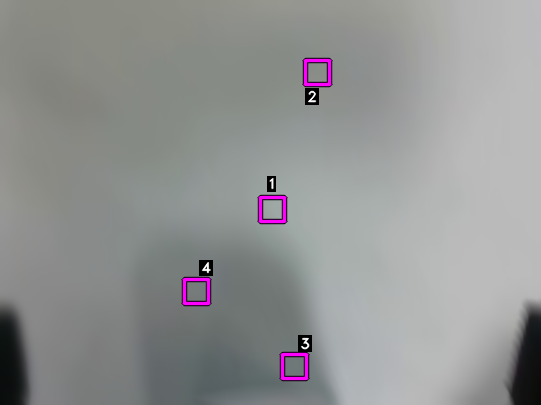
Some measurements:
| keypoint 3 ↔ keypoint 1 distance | 61 millimetres |
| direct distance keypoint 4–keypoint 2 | 92 millimetres |
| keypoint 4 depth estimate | 223 millimetres |
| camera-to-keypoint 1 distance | 219 millimetres |
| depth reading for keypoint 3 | 225 millimetres |
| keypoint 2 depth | 213 millimetres |
